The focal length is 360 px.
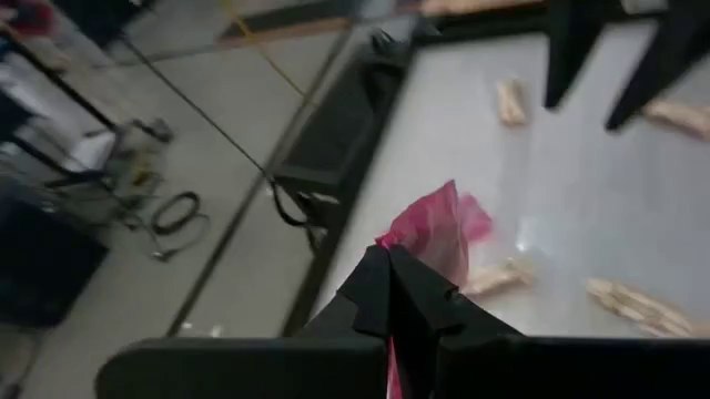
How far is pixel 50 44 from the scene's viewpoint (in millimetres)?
2607

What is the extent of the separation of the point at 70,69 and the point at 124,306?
222.4cm

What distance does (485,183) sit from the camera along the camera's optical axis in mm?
395

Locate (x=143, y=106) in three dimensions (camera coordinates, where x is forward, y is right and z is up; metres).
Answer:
(3.013, -1.809, 0.814)

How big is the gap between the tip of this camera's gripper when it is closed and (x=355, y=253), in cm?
29.6

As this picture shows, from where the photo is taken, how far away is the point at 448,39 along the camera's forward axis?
1.877ft

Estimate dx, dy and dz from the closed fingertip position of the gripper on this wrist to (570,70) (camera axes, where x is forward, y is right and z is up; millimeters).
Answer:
(93, 111, 95)

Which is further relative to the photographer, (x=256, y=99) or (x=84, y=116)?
(x=84, y=116)

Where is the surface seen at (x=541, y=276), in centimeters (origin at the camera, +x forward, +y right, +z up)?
(31.8, 16.3, -6.5)

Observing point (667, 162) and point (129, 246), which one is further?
point (129, 246)

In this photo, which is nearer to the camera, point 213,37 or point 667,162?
point 667,162

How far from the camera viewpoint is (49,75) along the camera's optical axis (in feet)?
7.975

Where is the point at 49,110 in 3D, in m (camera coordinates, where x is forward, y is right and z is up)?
(2.528, -2.193, 0.661)

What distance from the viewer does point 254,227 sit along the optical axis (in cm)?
170.9

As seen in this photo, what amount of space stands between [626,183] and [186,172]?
2305 millimetres

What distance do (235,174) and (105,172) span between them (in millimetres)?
1133

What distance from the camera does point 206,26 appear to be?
366.3cm

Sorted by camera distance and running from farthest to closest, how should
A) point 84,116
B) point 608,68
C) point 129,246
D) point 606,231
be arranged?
point 84,116, point 129,246, point 608,68, point 606,231

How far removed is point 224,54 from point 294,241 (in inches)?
90.90

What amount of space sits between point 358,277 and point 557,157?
0.372 metres

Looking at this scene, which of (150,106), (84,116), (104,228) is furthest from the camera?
(150,106)

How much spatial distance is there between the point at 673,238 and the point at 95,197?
114.76 inches

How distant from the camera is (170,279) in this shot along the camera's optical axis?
171.8 centimetres

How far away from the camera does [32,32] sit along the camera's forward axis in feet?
8.269

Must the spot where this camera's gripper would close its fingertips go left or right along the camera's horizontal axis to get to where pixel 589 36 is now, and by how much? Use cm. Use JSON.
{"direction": "right", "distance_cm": 12.1}

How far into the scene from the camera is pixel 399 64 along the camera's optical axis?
554 millimetres

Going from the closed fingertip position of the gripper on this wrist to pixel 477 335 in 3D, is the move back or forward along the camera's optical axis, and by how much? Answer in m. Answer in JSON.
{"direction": "back", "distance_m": 0.053}
